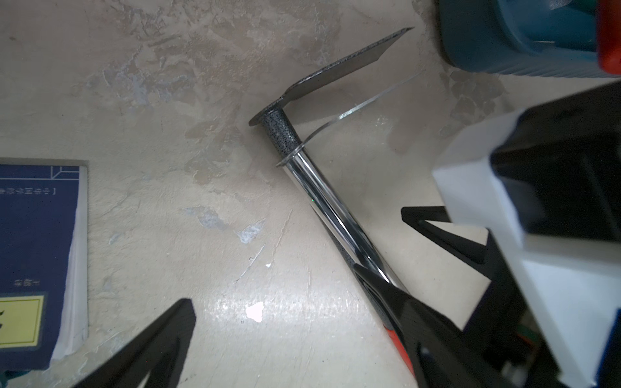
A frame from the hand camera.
In the tool frame, the blue book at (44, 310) is offset from the fingertips by 17 centimetres to the left, 5 centimetres down and 3 centimetres forward.
